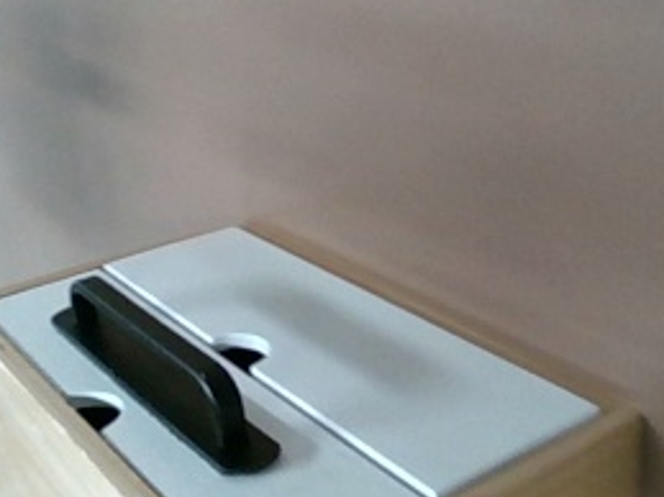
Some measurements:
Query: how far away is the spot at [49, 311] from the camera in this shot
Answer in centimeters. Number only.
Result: 58.2
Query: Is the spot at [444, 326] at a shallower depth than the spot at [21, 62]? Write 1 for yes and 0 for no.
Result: 1
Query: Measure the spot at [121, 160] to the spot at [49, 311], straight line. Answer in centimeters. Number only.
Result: 30.4
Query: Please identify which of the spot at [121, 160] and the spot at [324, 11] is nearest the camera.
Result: spot at [324, 11]
